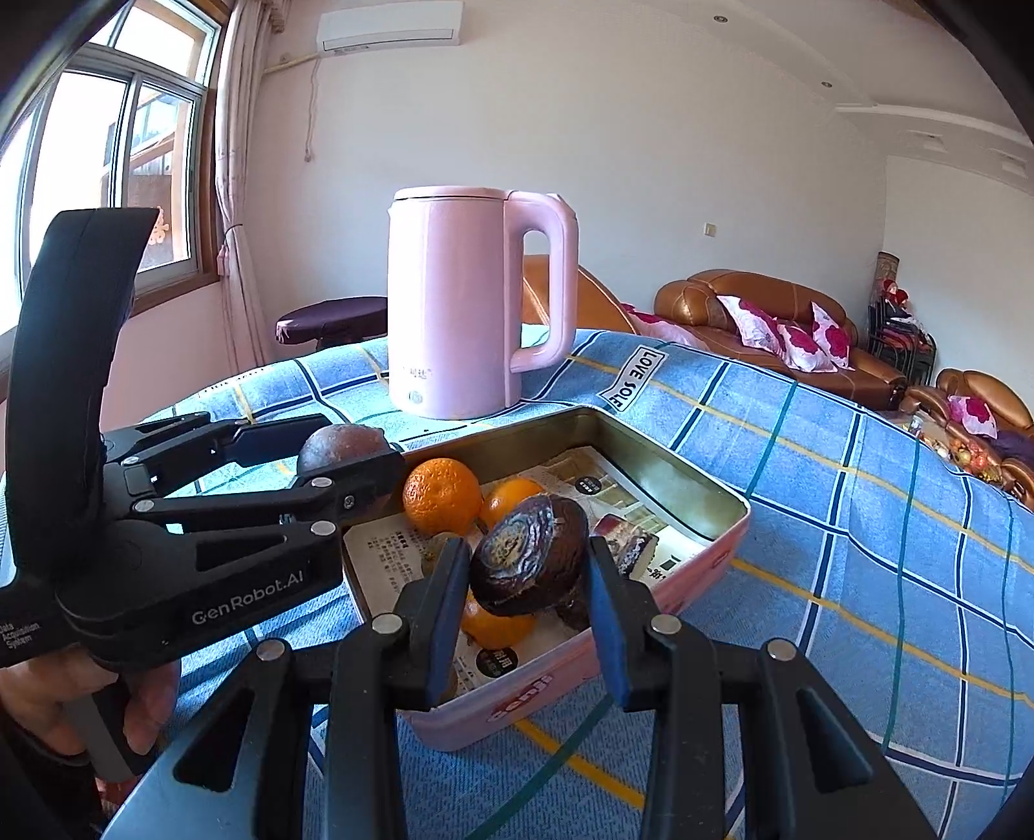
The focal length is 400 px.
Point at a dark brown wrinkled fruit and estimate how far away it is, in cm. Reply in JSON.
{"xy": [525, 567], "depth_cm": 10.5}
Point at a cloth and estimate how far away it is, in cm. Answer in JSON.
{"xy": [845, 561], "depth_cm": 19.9}
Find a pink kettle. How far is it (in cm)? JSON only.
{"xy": [457, 357], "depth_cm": 34.3}
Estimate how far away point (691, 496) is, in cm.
23.2
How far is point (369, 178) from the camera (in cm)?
165.3
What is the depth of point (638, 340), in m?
0.422
